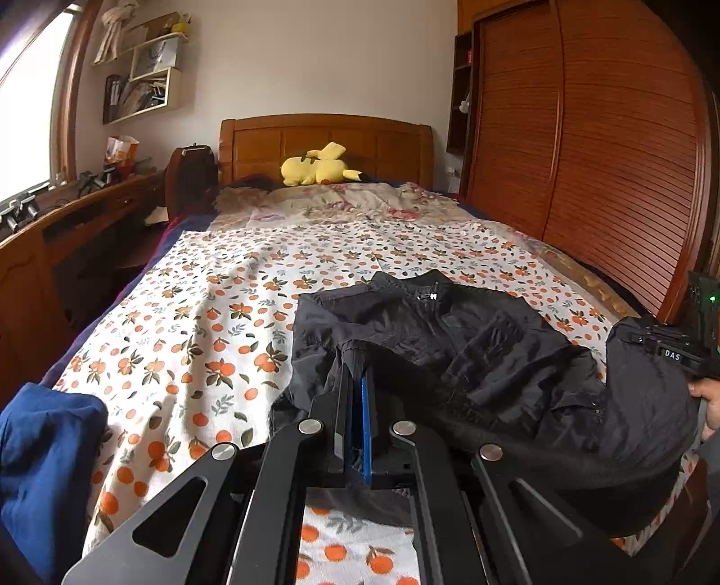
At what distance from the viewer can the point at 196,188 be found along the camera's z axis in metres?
1.133

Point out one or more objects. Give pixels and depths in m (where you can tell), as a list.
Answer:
- blue garment [45, 464]
- wardrobe [585, 135]
- black jacket [450, 333]: 0.464 m
- orange-patterned bedspread [216, 324]: 0.446 m
- wooden headboard [324, 135]: 1.585 m
- yellow plush toy [315, 169]: 1.502 m

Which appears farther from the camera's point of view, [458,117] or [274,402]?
[458,117]

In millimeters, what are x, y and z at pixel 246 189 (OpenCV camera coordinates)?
(-649, -659, 1416)

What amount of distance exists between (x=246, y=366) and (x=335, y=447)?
1.155 feet

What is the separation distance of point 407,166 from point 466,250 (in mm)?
1199

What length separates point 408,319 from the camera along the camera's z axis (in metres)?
0.484

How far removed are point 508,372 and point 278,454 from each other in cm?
39.5

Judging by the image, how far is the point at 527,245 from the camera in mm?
831

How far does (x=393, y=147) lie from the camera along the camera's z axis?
1.709 metres

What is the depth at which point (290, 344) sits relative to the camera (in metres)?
0.440

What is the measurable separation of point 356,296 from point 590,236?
3.183 ft

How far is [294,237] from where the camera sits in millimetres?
871

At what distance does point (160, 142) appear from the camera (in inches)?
53.04

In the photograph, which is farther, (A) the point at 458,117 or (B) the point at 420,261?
(A) the point at 458,117

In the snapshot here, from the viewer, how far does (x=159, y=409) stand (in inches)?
10.71

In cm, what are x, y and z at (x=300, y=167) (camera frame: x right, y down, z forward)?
(-34.6, -80.2, 147.7)

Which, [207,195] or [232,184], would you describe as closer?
[207,195]
